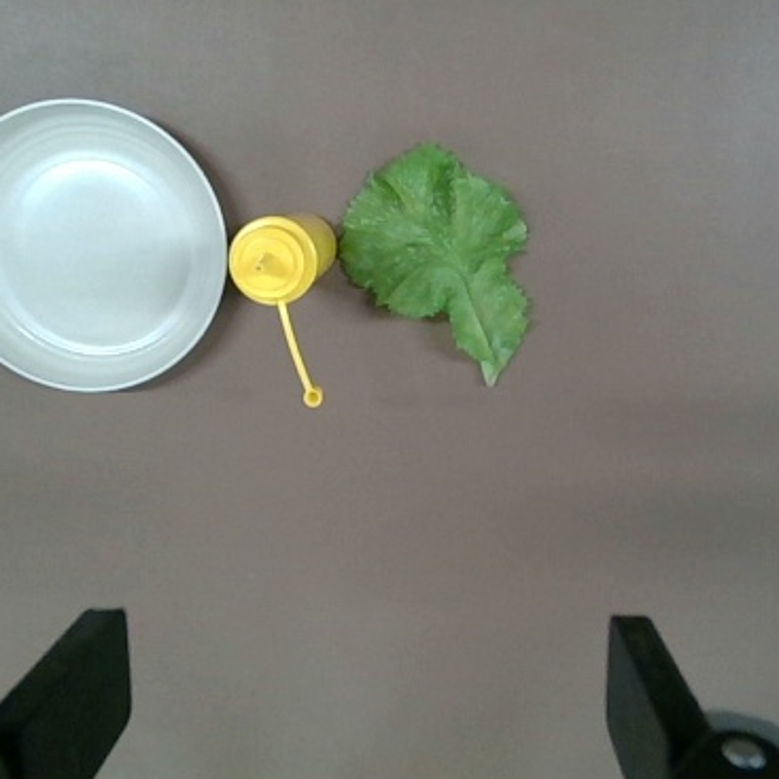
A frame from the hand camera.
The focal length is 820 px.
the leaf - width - 14.3 centimeters
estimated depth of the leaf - 57.0 centimeters
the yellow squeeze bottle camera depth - 42.9 centimeters
